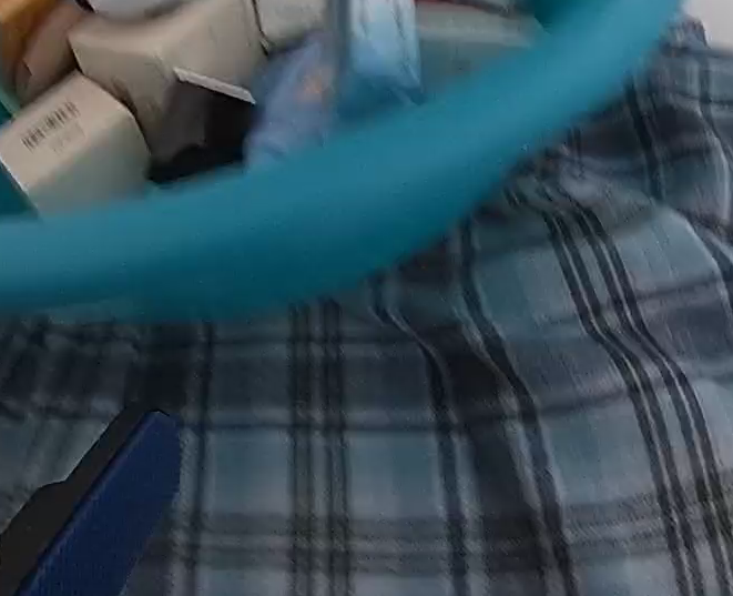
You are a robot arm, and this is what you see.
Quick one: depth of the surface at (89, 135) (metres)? 0.232 m or so.
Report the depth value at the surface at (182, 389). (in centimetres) Close to 21.6 cm.
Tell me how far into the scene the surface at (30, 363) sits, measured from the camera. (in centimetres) The depth is 22.6 cm.
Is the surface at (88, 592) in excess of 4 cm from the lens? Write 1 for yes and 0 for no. 1
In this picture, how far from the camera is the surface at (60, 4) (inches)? The camera is 9.8 in from the surface at (60, 4).
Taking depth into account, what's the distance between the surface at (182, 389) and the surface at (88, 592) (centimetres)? The distance is about 13.7 cm.
